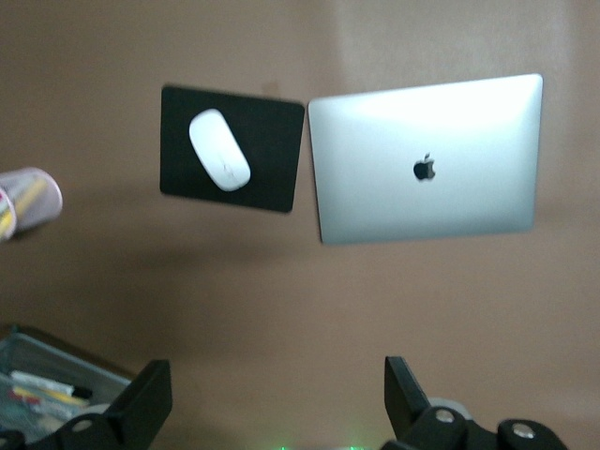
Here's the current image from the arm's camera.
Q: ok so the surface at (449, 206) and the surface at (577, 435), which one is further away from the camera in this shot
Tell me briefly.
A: I'd go with the surface at (577, 435).
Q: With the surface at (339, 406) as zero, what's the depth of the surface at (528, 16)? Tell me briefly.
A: Just about -0.201m.
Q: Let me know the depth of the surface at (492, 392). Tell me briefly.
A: The depth is 0.606m.
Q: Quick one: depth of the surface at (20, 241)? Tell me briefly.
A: Roughly 0.608m from the viewpoint.
